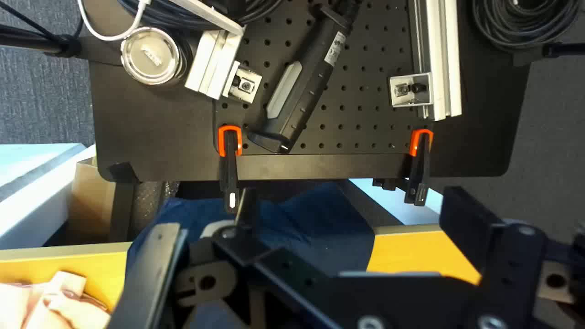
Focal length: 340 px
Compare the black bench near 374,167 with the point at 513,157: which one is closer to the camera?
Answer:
the black bench near 374,167
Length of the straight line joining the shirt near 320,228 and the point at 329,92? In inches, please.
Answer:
8.1 in
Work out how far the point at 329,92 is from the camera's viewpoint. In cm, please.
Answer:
42.8 cm
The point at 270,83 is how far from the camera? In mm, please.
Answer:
410 mm
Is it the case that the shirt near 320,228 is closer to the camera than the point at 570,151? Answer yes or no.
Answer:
yes
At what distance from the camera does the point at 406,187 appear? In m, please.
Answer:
0.470 m
